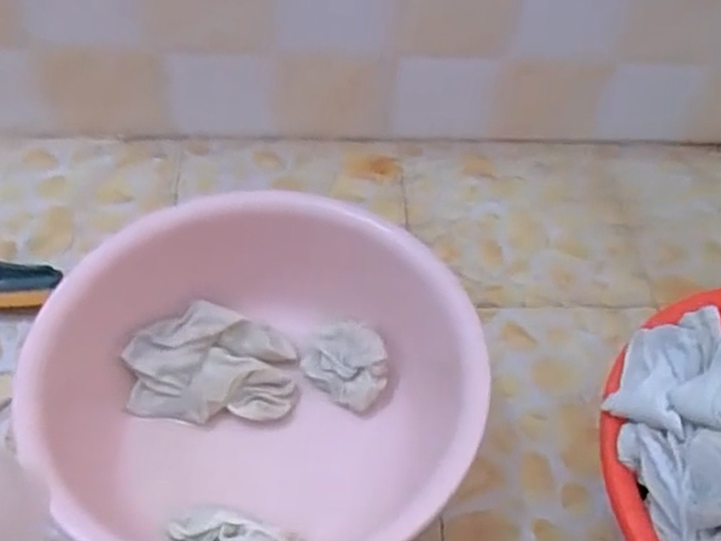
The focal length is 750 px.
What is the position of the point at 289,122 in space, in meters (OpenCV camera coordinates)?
(-0.098, -0.204, 1.035)

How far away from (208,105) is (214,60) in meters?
0.074

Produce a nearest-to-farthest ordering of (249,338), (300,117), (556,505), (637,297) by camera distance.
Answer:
(556,505)
(249,338)
(637,297)
(300,117)

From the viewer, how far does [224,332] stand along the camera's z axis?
0.807 m

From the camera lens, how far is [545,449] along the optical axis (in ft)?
2.531

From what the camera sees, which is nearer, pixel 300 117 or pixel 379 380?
pixel 379 380

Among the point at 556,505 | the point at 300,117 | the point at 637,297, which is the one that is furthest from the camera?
the point at 300,117

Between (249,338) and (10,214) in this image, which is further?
(10,214)

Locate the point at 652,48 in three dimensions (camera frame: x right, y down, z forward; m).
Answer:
(0.402, -0.305, 1.009)

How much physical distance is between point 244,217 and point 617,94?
1.919 feet

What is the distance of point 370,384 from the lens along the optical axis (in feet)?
2.554

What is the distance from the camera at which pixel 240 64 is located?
94.7 centimetres

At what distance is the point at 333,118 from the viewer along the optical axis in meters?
1.034

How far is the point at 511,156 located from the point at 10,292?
0.667 m

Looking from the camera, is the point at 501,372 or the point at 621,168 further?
the point at 621,168

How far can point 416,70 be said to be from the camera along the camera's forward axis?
99.7cm

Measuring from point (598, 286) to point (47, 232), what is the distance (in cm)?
68.3

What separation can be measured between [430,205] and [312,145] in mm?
191

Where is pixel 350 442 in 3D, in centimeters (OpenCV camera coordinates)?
(-1.0, 18.2, 79.1)

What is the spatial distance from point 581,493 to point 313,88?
0.600 meters

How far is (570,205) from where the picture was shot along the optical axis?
100.4 cm

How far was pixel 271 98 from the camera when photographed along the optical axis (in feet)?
3.275

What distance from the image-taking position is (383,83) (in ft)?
3.278
